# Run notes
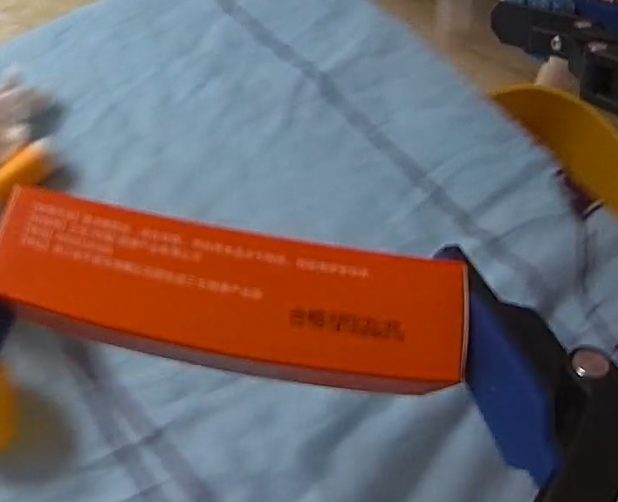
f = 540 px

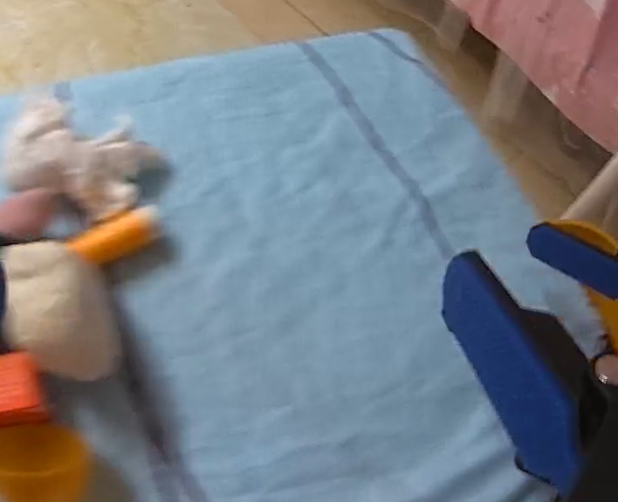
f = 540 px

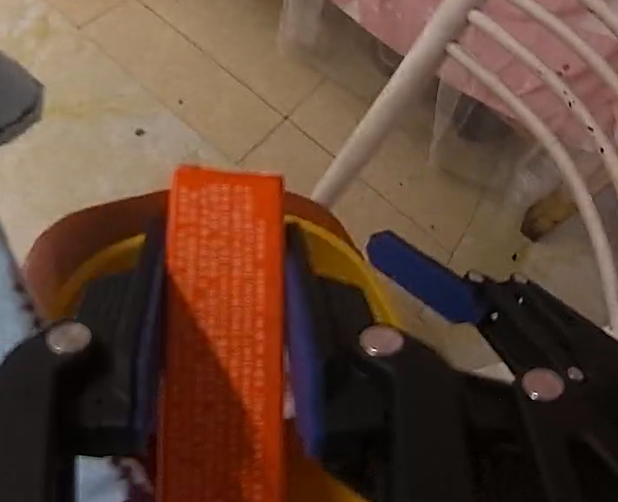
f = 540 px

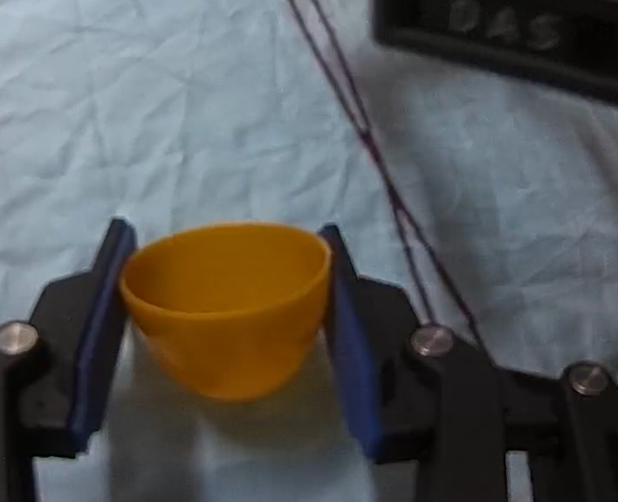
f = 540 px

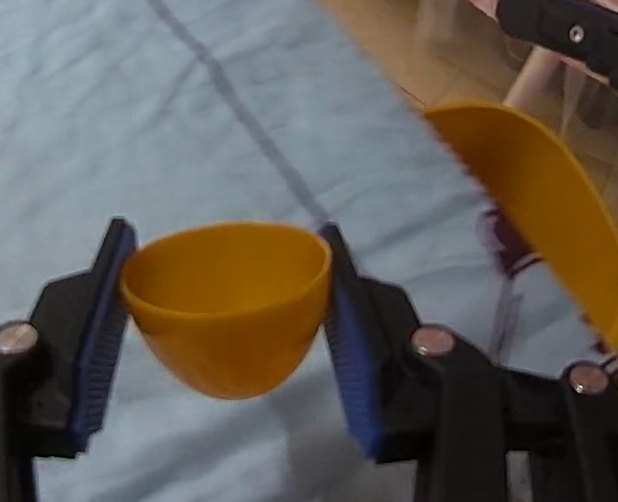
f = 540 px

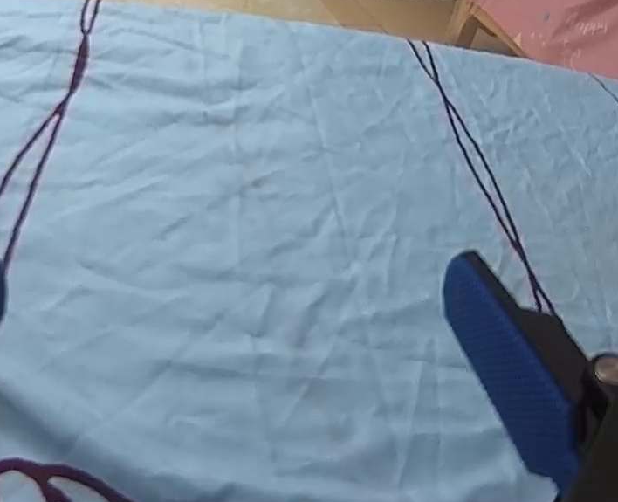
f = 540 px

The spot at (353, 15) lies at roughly 2.025 m from the camera.
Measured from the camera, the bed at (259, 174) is 0.219 m away.
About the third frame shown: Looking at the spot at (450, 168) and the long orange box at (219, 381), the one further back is the spot at (450, 168).
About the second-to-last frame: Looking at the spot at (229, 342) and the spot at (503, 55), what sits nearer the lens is the spot at (229, 342).
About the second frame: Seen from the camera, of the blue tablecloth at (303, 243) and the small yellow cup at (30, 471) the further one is the blue tablecloth.
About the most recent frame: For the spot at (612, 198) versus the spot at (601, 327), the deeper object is the spot at (612, 198).
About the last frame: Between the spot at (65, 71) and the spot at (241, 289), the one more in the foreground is the spot at (241, 289).
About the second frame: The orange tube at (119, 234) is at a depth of 0.222 m.
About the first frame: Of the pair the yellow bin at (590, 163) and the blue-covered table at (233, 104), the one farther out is the yellow bin.
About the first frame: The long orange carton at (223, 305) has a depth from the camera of 0.096 m.
